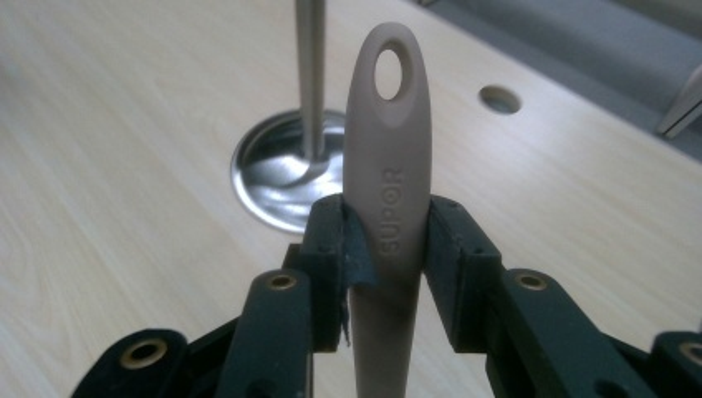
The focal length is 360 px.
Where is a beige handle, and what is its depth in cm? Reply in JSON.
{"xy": [388, 123], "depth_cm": 8.5}
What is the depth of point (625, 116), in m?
1.318
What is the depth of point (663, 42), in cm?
162.1
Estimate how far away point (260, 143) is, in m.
0.338
